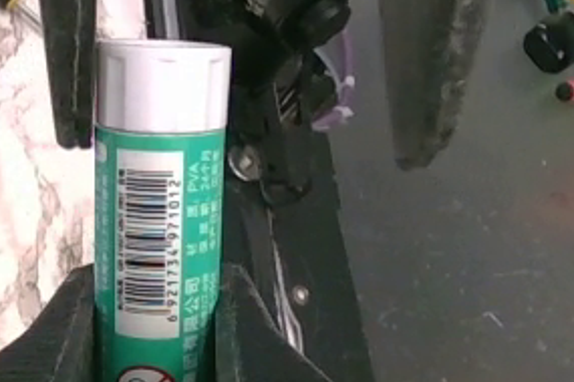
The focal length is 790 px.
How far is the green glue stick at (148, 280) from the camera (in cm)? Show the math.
Physical size ≈ 1.8 cm
Edges: (96, 278), (219, 284)
Size in the image = √((219 − 96)² + (284 − 278)²) = 123 px
Depth = focal length × physical size ÷ size in the image = 790 × 1.8 ÷ 123 = 11.6 cm
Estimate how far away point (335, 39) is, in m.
0.666
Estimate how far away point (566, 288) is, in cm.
65.3
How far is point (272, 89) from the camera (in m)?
0.566
